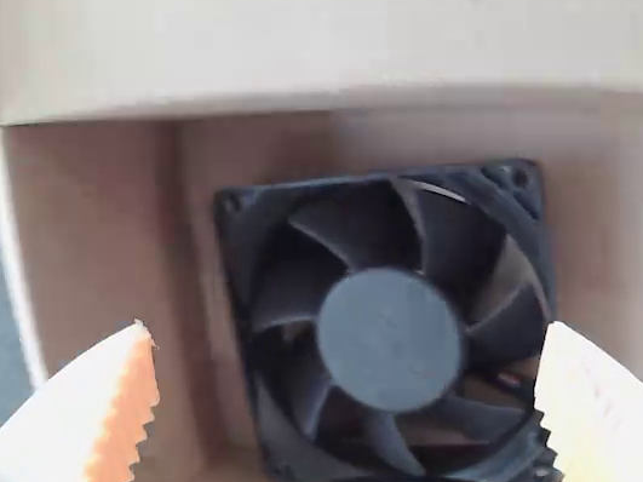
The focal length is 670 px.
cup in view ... NO
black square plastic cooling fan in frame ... YES
